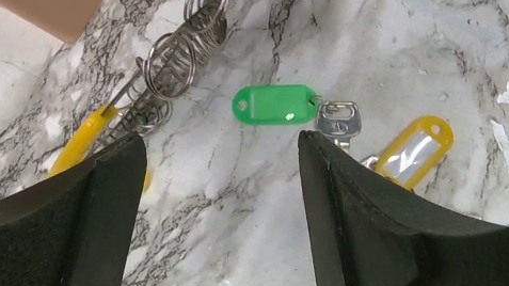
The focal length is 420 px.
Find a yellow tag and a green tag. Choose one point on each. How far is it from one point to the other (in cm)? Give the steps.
Yellow tag: at (419, 147), depth ≈ 21.8 cm
Green tag: at (270, 104), depth ≈ 23.6 cm
Offset in the image plane ≈ 8.0 cm
Depth offset = 23.6 - 21.8 = 1.8 cm
Total distance = √(offset in the image plane² + depth offset²) = √(8.0² + 1.8²) = 8.2 cm
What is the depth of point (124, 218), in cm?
12.1
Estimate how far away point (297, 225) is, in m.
0.22
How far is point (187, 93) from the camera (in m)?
0.25
